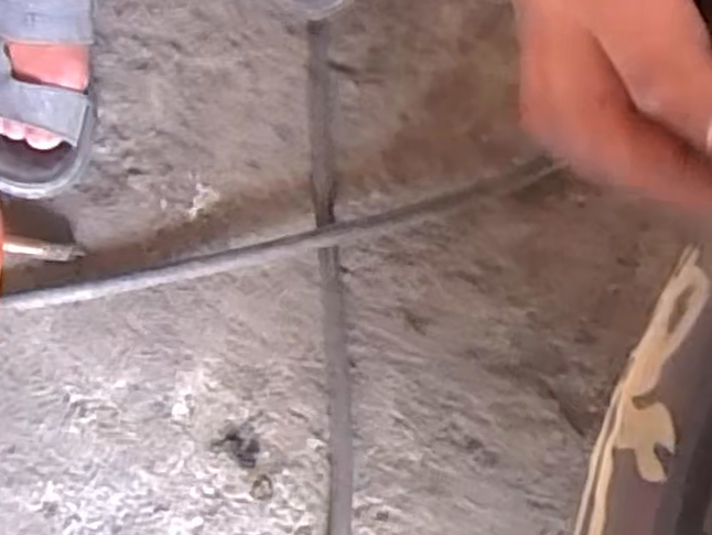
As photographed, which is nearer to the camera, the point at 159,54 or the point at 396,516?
the point at 396,516

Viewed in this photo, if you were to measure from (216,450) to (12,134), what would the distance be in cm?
29.7

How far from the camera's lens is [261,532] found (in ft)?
2.199

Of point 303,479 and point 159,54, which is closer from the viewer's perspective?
point 303,479

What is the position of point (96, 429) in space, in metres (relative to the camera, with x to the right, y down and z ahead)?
(-0.203, 0.126, 0.668)

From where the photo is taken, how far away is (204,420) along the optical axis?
0.680 metres

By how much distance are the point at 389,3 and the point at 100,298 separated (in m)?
0.358

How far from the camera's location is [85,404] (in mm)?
671

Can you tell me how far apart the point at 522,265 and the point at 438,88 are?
6.53 inches

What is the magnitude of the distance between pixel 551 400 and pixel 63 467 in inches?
15.07

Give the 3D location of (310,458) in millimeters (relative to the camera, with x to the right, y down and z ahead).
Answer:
(-37, 147, 682)

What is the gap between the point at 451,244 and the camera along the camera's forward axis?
0.731 metres

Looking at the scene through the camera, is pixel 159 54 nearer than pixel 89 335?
No

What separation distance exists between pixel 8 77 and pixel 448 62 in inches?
14.51

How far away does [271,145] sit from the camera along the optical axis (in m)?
0.734

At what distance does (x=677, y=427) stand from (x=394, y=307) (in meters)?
0.348

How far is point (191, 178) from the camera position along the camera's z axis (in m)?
0.719

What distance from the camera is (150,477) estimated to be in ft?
2.192

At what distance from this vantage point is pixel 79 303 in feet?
2.241

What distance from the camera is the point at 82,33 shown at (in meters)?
0.663

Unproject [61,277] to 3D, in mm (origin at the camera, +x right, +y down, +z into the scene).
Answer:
(-239, 8, 688)
